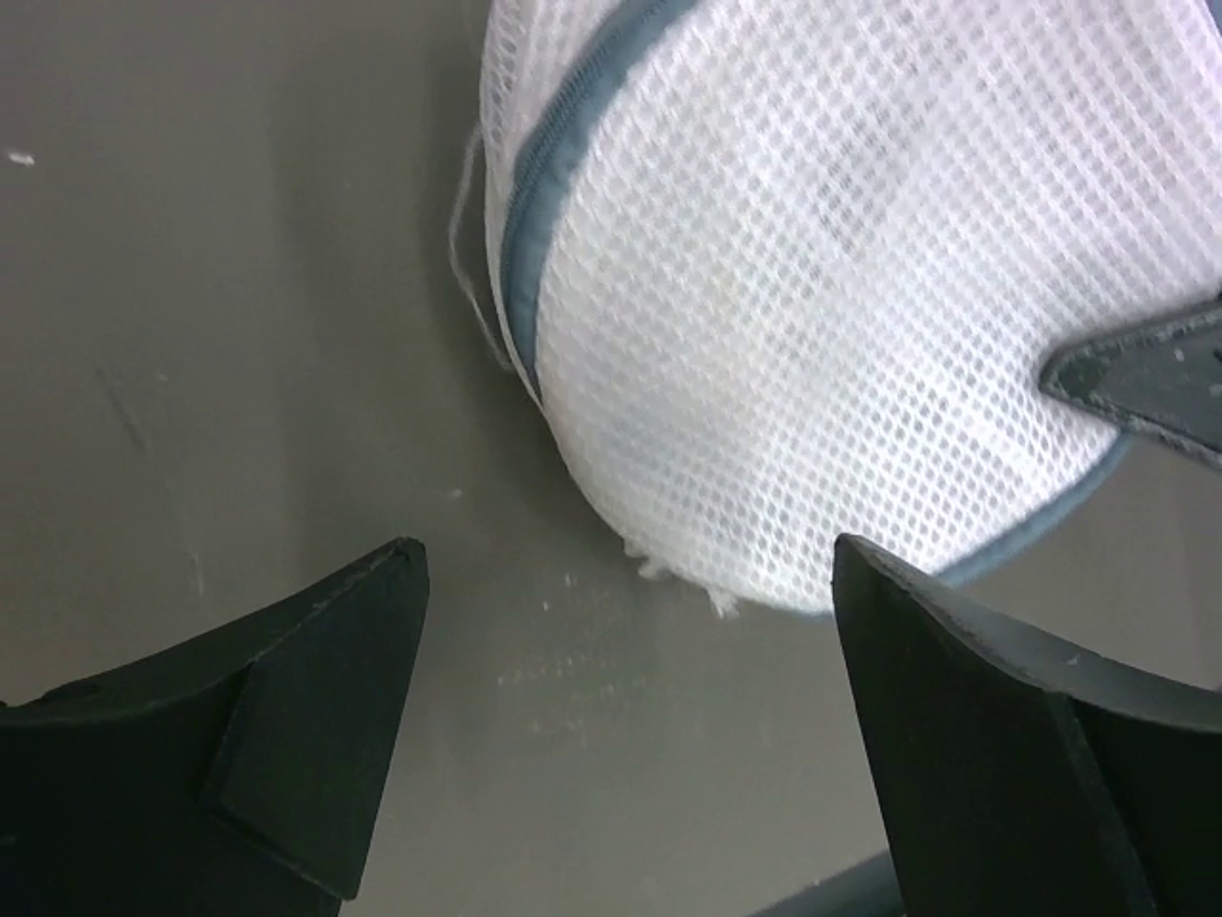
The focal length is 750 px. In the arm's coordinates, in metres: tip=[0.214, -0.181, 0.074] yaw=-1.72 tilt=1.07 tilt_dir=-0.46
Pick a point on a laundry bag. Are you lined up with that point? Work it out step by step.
Laundry bag: pixel (804, 234)
Where the gripper would land if lowered vertically: (519, 554)
Error right in the image ≈ 0.030 m
Error up in the image ≈ 0.064 m
Image right, in the arm's axes = (cos(yaw), sin(yaw)) = (cos(-1.72), sin(-1.72)) = (-0.149, -0.989)
Image up, in the arm's axes = (-sin(yaw), cos(yaw)) = (0.989, -0.149)
Move = error right × image right + error up × image up = 0.030 × (-0.149, -0.989) + 0.064 × (0.989, -0.149) = (0.059, -0.039) m
Target = tip + move = (0.214, -0.181) + (0.059, -0.039) = (0.273, -0.220) m
Distance to move = √(0.059² + (-0.039)²) = 0.071 m
Lined up (within 0.02 m)? 0.071 ≥ 0.02, so no
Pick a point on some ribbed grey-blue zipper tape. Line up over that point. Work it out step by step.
Ribbed grey-blue zipper tape: pixel (548, 157)
Where the gripper would land if lowered vertically: (519, 554)
Error right in the image ≈ -0.025 m (measured parallel to the ground, though from here the point appears right of the landing spot)
Error up in the image ≈ 0.069 m
Image right, in the arm's axes = (cos(yaw), sin(yaw)) = (cos(-1.72), sin(-1.72)) = (-0.149, -0.989)
Image up, in the arm's axes = (-sin(yaw), cos(yaw)) = (0.989, -0.149)
Move = error right × image right + error up × image up = -0.025 × (-0.149, -0.989) + 0.069 × (0.989, -0.149) = (0.072, 0.014) m
Target = tip + move = (0.214, -0.181) + (0.072, 0.014) = (0.286, -0.167) m
Distance to move = √(0.072² + 0.014²) = 0.073 m
Lined up to begin with (within 0.02 m)? 0.073 ≥ 0.02, so no
